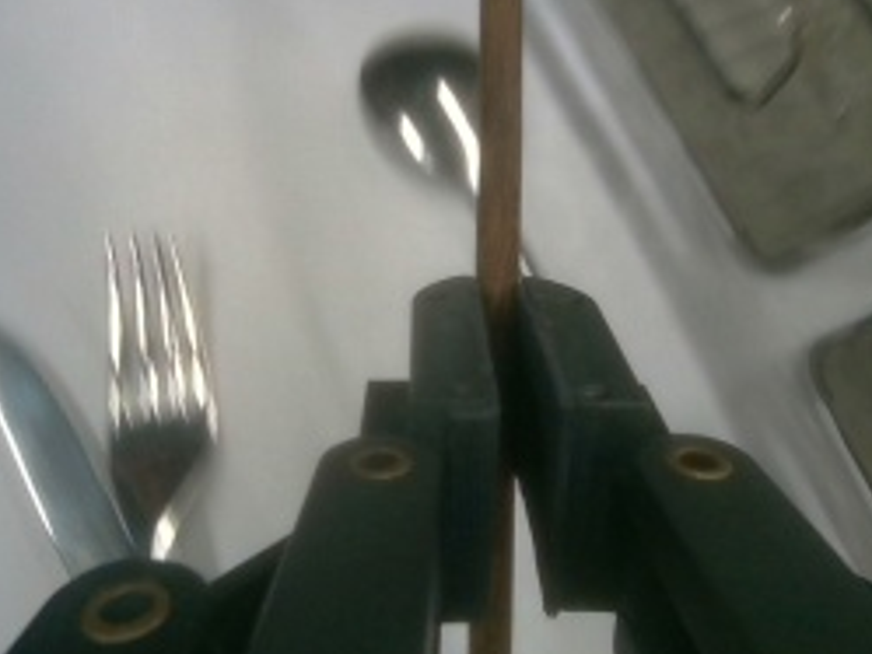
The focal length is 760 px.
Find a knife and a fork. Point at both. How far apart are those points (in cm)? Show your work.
Knife: pixel (68, 491), depth ~ 17.1 cm
Fork: pixel (159, 396), depth ~ 17.9 cm
Difference in the image plane ~ 2.7 cm
Depth difference = 17.9 - 17.1 = 0.8 cm
Straight-line distance = sqrt(difference in the image plane**2 + depth difference**2) = sqrt(2.7**2 + 0.8**2) = 2.8 cm
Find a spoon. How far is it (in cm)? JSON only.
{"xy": [418, 78], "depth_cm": 20.9}
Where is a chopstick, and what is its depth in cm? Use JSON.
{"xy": [499, 187], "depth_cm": 8.6}
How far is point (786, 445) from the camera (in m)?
0.186
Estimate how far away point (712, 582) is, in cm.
5.3
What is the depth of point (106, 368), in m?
0.181
